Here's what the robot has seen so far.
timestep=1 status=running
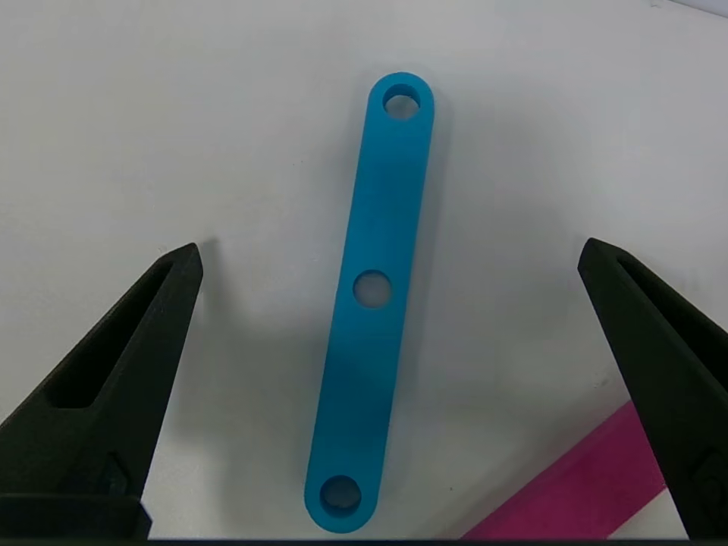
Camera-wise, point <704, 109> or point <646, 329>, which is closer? point <646, 329>
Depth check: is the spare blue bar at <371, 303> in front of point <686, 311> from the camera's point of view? no
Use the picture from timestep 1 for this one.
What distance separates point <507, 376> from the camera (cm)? 13.0 centimetres
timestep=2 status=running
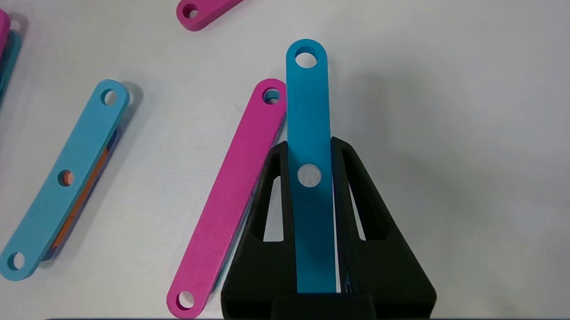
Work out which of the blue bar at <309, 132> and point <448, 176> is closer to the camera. the blue bar at <309, 132>
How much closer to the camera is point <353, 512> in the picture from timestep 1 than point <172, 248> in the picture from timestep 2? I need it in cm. 4.6 centimetres
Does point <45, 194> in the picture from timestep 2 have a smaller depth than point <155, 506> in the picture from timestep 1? no
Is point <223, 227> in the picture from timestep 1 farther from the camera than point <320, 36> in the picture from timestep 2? no
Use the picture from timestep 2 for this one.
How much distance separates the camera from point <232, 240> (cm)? 15.1 centimetres
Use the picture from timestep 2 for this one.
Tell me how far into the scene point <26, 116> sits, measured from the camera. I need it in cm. 17.9 centimetres
